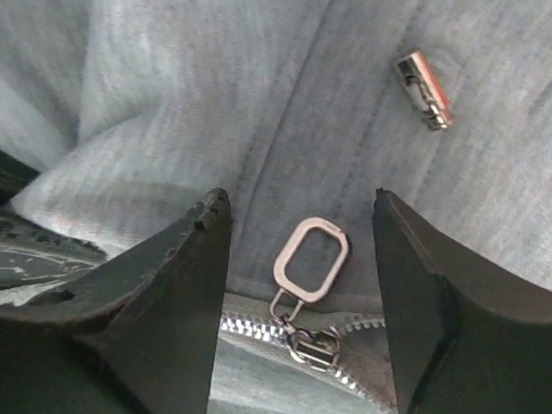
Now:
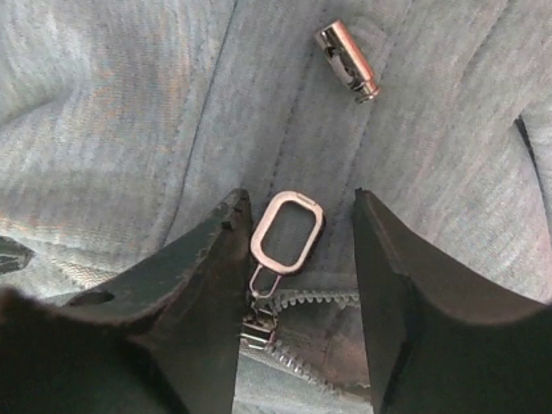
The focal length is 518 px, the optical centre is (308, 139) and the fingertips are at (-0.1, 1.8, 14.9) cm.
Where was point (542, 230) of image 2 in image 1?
out of view
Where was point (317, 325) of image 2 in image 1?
[376, 350]
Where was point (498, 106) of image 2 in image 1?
out of view
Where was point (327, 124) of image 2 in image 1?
[397, 149]
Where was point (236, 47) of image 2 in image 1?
[316, 70]
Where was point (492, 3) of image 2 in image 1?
out of view
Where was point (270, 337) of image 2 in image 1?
[333, 360]
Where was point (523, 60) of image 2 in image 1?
out of view
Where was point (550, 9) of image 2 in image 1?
out of view
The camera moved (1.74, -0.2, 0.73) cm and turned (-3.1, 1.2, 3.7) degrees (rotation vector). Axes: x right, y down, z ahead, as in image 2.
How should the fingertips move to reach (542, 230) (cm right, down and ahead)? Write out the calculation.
Match in image 1: out of view, so can't triangulate
Estimated depth ≈ 16.4 cm
Right of the camera = (x - centre x) × depth / focal length = (542 - 308) × 16.4 / 518 = 7.4 cm
Down from the camera = (y - centre y) × depth / focal length = (230 - 139) × 16.4 / 518 = 2.9 cm
Offset = (right, down, depth) - fingertips = (7.4, 2.9, 16.4) - (-0.1, 1.8, 14.9) = (7.5, 1.1, 1.5) cm
Between the fingers? no
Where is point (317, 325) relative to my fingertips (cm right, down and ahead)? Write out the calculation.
Match in image 1: (376, 350)
Lens distortion: small
Without the rotation = (376, 350) rotated by (3.1, -1.2, -3.7) degrees = (376, 313)
Parallax in x = 376 - 317 = 59 px
Pixels from centre = 376 - 308 = 68 px
Depth = (focal length × move right - pixels from centre × move ahead) / parallax = (518 × 1.74 - 68 × 0.73) / 59 = (901.32 - 49.64) / 59 = 851.68 / 59 = 14.4 cm
Right of the camera = (x - centre x) × depth / focal length = (317 - 308) × 14.4 / 518 = 0.3 cm
Down from the camera = (y - centre y) × depth / focal length = (325 - 139) × 14.4 / 518 = 5.2 cm
Offset = (right, down, depth) - fingertips = (0.3, 5.2, 14.4) - (-0.1, 1.8, 14.9) = (0.4, 3.4, -0.5) cm
Between the fingers? maybe
